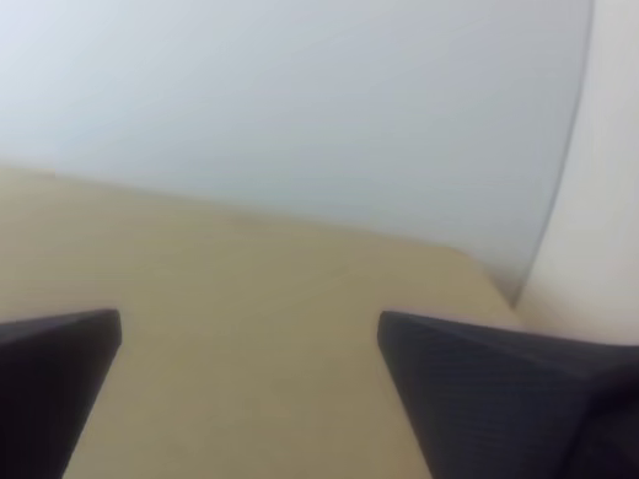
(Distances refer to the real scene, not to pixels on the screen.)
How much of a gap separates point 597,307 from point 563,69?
43.5 centimetres

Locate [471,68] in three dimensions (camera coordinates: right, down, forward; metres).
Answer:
(0.275, -0.291, 0.663)

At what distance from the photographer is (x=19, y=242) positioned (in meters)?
0.35

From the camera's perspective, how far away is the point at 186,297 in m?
0.34

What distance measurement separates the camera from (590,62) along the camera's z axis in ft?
2.12

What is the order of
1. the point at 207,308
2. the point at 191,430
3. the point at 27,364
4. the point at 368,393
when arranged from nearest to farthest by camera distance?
the point at 27,364 < the point at 191,430 < the point at 368,393 < the point at 207,308

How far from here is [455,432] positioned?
77mm

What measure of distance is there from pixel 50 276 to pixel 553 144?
836 millimetres

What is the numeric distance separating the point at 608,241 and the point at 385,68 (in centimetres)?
49.2

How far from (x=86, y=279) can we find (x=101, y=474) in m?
0.20

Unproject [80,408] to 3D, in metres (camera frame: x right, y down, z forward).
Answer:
(-0.052, 0.039, 0.078)

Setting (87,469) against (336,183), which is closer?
(87,469)

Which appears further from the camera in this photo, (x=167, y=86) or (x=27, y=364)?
(x=167, y=86)

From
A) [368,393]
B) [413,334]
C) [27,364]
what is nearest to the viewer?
[27,364]

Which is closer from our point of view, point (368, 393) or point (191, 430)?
point (191, 430)

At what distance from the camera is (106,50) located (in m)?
0.62

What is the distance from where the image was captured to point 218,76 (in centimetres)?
65.5

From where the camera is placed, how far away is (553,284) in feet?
2.45

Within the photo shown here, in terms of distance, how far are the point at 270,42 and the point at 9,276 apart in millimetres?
534

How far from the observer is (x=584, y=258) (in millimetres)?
666

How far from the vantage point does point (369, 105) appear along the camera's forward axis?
2.252 ft

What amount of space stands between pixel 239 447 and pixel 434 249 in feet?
1.38

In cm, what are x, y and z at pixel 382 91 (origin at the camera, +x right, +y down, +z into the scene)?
(11.2, -24.6, 67.7)
